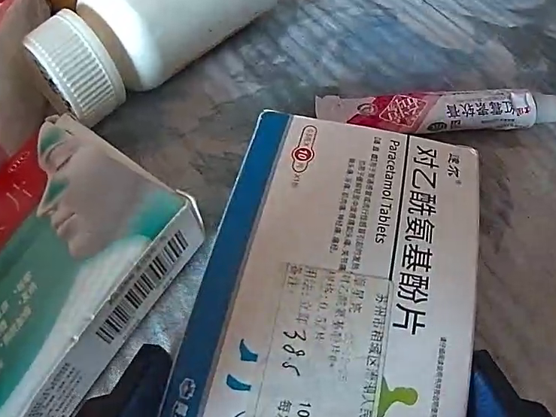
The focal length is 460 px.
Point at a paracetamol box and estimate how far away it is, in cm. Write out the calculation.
Pixel: (335, 326)
Opposite edges: (191, 311), (471, 370)
Size in the image = √((471 - 191)² + (370 - 311)²) = 286 px
Actual size ≈ 7.0 cm
Distance from the camera = focal length · actual size / size in the image = 460 · 7.0 / 286 = 11.3 cm
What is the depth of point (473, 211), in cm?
12.6
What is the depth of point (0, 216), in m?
0.121
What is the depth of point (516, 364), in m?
0.120
